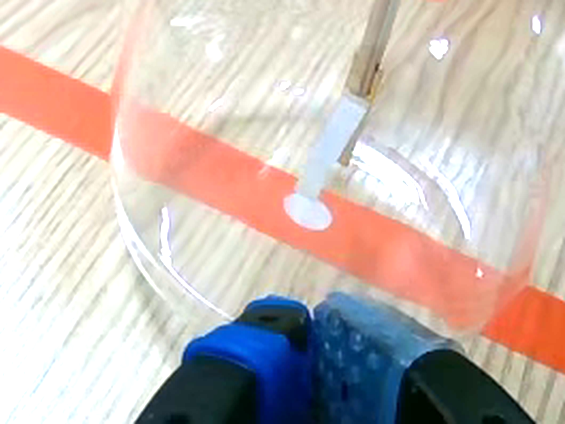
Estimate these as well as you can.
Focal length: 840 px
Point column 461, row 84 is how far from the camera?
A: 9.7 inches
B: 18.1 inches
A
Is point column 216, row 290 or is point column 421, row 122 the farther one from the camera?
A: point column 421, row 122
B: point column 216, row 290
A
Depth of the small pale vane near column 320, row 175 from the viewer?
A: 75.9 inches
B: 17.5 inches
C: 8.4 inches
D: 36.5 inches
C
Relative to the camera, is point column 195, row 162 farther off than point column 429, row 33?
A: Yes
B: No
B
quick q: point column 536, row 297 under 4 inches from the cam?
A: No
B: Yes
A
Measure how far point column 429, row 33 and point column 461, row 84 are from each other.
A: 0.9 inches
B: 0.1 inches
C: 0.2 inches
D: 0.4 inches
A
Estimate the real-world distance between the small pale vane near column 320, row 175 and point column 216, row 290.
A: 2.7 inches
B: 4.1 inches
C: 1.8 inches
C
